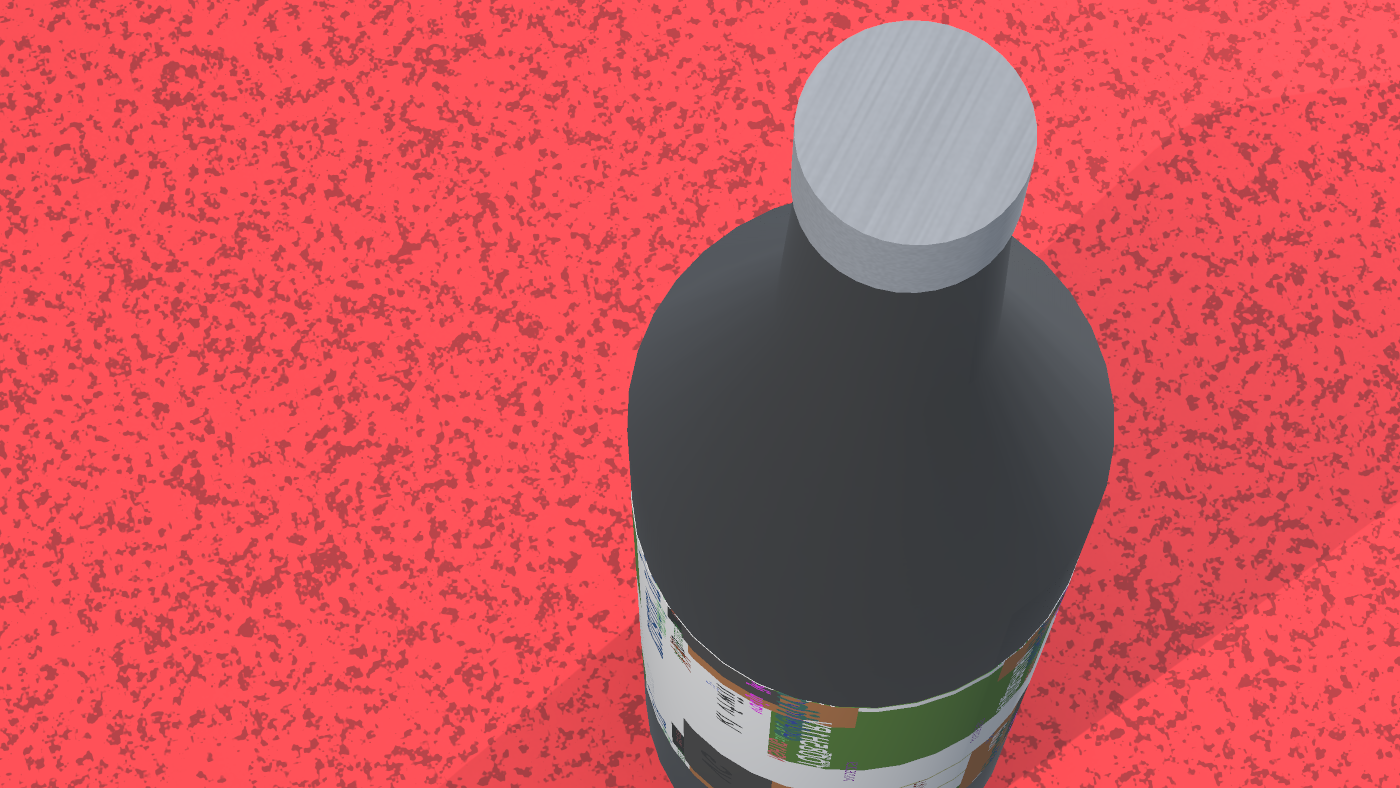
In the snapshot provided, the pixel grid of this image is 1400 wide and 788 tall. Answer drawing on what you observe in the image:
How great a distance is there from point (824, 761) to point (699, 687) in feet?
0.087

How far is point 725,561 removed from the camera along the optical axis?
50.7cm

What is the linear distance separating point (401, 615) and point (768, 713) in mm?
160

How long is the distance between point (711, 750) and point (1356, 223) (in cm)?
20.9

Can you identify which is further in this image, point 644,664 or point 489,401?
point 489,401

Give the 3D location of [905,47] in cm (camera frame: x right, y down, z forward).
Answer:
(2.6, -4.3, 41.7)

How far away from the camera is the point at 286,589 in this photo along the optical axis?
707 millimetres

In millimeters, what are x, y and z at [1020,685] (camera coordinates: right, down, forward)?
(57, 52, 594)

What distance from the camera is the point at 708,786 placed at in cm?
65.2

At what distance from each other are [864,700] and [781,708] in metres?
0.020

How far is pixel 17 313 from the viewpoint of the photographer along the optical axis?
28.58 inches

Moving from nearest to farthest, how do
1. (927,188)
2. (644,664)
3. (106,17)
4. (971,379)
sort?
1. (927,188)
2. (971,379)
3. (644,664)
4. (106,17)

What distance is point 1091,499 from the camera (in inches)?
20.29

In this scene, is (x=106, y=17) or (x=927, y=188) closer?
(x=927, y=188)

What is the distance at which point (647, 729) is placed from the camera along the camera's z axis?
0.697 metres

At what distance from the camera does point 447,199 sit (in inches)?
28.91

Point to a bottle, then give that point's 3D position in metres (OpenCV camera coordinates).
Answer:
[866, 443], at (0.024, 0.007, 0.475)

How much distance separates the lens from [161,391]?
28.36 inches
